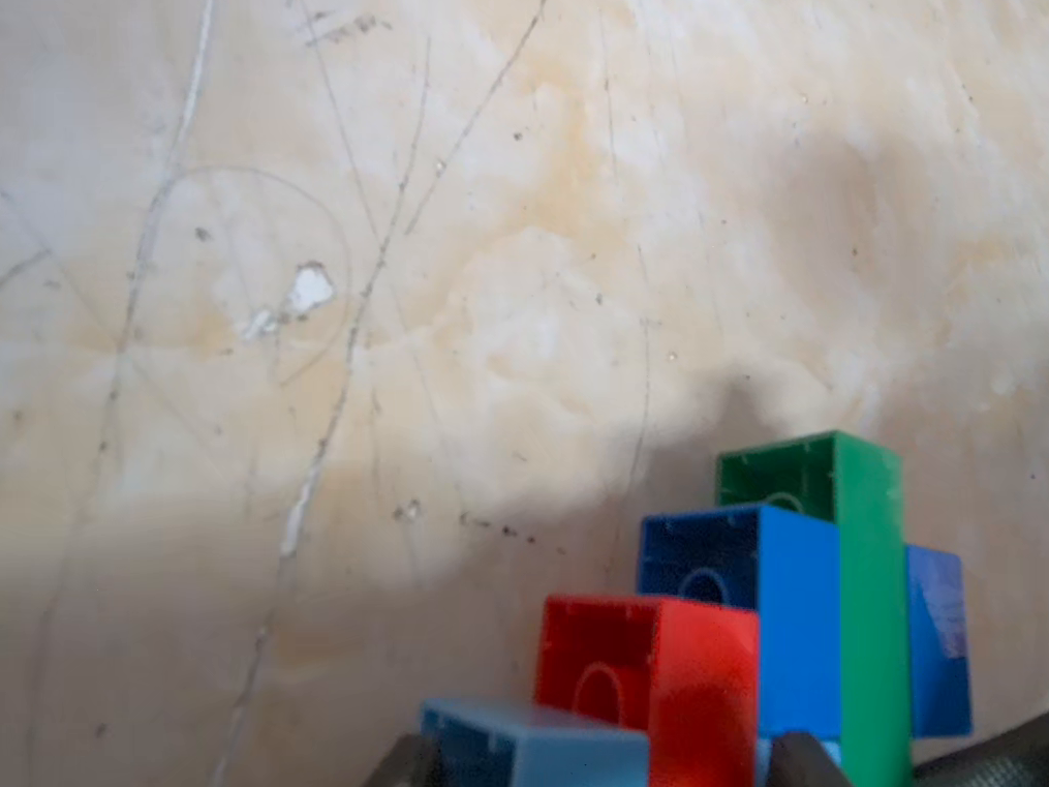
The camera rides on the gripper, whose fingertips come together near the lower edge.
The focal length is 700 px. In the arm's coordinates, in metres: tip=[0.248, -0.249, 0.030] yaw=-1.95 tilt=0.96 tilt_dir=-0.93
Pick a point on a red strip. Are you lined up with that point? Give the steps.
Red strip: at (684, 732)
Spot straight below the gripper: (603, 771)
Gap right in the image ≈ 0.004 m
Gap up in the image ≈ 0.006 m
Image right, in the arm's axes = (cos(yaw), sin(yaw)) = (cos(-1.95), sin(-1.95)) = (-0.370, -0.929)
Image up, in the arm's axes = (-sin(yaw), cos(yaw)) = (0.929, -0.370)
Move = gap right × image right + gap up × image up = 0.004 × (-0.370, -0.929) + 0.006 × (0.929, -0.370) = (0.004, -0.006) m
New position = tip + move = (0.248, -0.249) + (0.004, -0.006) = (0.252, -0.255) m
Length of the move = √(0.004² + (-0.006)²) = 0.007 m
Lined up (within 0.02 m)? 0.007 < 0.02, so yes
